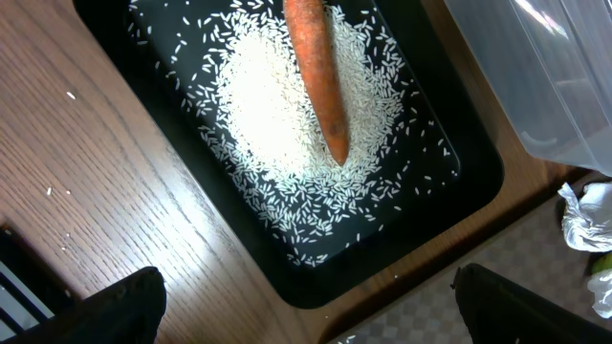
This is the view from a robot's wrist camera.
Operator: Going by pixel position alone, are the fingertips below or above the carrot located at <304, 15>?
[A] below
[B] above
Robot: A
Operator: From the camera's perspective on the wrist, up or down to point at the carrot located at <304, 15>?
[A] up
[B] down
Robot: A
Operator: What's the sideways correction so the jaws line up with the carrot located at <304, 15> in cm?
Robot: left: 0.2 cm
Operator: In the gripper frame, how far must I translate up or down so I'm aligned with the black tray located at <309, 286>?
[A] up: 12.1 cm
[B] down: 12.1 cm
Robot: B
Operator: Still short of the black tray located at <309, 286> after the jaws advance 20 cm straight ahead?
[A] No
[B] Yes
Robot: A
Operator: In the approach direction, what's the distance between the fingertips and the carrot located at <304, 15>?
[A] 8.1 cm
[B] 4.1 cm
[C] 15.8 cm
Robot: C
